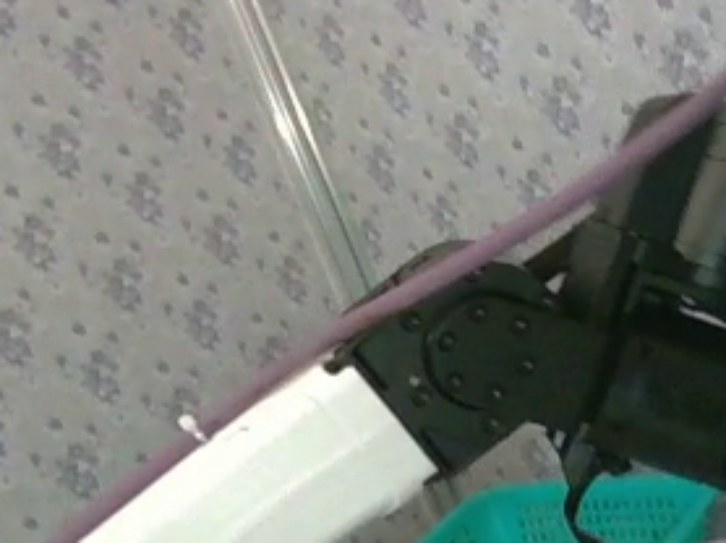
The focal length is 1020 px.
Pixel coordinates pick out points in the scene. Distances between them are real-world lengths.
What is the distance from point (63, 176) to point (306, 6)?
0.930 feet

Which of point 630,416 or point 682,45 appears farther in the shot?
point 682,45

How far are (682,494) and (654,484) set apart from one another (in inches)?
1.07

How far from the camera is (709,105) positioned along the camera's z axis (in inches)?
13.00

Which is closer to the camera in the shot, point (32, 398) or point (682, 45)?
point (682, 45)

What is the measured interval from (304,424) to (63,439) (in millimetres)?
609

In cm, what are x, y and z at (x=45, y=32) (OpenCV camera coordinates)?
(-27.8, -20.8, 93.4)

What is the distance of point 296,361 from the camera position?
35.0 cm

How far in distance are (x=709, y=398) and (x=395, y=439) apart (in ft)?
0.344

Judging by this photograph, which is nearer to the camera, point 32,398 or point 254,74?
point 32,398

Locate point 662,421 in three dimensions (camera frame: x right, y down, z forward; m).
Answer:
(0.100, 0.050, 0.333)

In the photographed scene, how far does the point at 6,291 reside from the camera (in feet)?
2.873

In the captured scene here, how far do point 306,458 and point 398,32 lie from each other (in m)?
0.669

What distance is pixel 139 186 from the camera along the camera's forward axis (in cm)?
96.8

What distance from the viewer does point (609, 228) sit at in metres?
0.341

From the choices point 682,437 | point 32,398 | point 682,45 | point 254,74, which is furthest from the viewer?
point 254,74

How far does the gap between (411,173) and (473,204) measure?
0.252ft

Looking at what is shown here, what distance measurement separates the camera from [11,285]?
34.57 inches

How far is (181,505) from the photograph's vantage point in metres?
0.341

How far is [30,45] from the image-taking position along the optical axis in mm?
924

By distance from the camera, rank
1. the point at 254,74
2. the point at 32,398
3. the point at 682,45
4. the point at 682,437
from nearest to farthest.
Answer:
the point at 682,437 < the point at 682,45 < the point at 32,398 < the point at 254,74

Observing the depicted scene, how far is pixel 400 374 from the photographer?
0.326 metres

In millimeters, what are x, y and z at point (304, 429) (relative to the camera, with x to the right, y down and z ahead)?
(-19, 52, 333)
